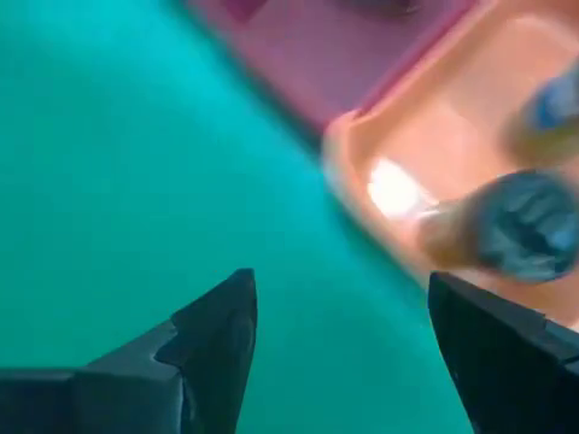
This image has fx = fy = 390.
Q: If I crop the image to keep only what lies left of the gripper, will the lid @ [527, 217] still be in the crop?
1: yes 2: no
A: 2
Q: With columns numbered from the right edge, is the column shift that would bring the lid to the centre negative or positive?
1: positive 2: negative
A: 1
